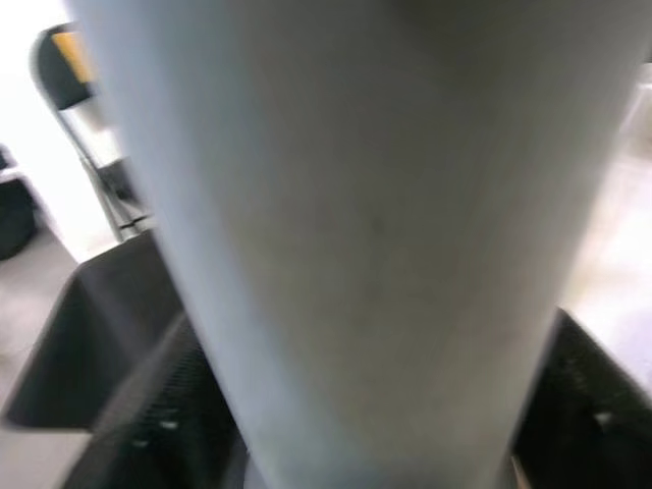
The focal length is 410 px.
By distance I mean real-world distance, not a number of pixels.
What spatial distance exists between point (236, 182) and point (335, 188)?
0.013 m

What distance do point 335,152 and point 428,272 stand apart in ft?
0.065

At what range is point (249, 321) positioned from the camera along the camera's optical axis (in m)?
0.061

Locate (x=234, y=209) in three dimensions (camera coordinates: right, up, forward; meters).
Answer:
(-0.012, 0.004, 0.054)

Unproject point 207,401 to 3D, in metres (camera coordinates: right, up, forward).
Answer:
(-0.018, -0.025, 0.063)

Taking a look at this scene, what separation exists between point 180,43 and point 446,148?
3.3cm

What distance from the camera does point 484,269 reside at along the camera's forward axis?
56 mm

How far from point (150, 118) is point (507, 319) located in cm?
5.5

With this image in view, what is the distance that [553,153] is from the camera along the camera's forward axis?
5.3cm

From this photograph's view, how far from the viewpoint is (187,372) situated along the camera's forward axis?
61mm

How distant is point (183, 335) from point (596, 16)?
7.1cm

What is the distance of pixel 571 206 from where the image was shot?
2.17 inches

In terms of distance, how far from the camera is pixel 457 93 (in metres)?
0.050

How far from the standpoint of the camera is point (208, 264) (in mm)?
59

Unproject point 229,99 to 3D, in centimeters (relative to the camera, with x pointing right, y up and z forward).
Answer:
(-1.2, 1.7, 4.9)

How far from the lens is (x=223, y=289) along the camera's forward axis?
0.060 meters

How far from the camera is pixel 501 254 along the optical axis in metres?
0.056

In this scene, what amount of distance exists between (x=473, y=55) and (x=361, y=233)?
25mm
